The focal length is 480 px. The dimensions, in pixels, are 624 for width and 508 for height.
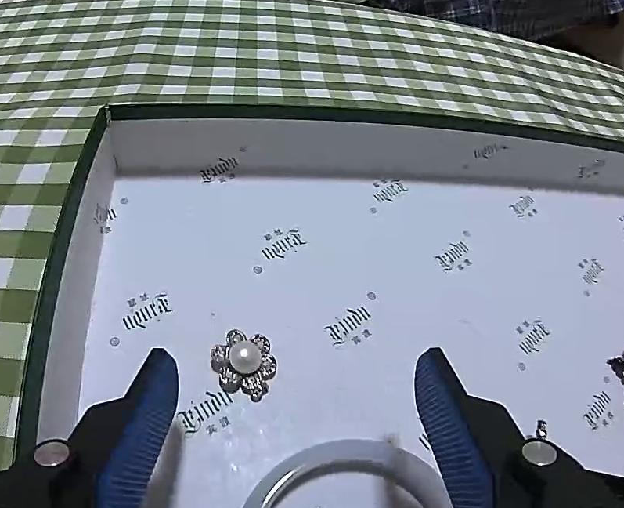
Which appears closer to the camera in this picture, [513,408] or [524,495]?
[524,495]

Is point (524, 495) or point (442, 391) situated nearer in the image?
point (524, 495)

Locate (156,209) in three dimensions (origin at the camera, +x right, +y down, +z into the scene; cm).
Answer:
(-6.3, -1.8, 19.0)

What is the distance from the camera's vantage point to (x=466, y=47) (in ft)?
1.209

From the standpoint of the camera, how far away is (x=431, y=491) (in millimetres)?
132

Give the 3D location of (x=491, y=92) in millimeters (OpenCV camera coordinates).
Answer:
(132, -117, 323)

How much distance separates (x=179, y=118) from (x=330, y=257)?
8.3 cm

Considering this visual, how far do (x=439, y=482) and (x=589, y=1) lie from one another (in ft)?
3.987

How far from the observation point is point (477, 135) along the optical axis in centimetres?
21.1

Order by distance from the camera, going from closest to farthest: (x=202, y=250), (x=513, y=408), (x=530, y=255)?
(x=513, y=408)
(x=202, y=250)
(x=530, y=255)

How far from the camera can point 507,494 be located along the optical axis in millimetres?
70

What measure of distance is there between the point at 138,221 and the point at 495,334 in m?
0.148

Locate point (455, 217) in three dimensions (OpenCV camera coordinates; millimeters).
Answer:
(65, -16, 213)

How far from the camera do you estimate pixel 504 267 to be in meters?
0.199

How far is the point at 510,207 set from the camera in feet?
0.733

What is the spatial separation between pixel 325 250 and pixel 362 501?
9.6 cm

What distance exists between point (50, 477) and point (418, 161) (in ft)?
0.640

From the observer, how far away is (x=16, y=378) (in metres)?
0.139

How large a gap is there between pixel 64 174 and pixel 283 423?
14.6 cm

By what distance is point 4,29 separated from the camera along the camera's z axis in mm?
306

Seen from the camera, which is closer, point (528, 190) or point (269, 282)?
point (269, 282)

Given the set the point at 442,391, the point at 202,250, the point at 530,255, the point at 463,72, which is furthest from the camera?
the point at 463,72

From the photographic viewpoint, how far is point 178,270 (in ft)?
0.574
